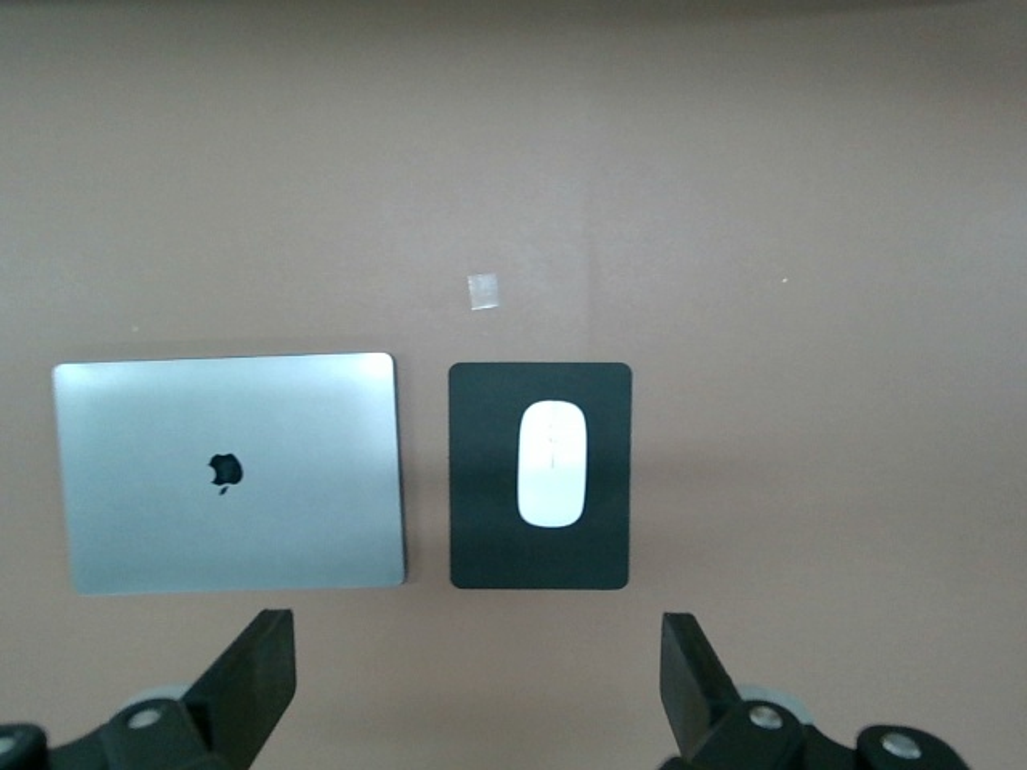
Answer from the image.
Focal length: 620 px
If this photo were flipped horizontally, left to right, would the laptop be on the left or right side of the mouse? Right
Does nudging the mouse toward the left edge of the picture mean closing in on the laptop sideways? Yes
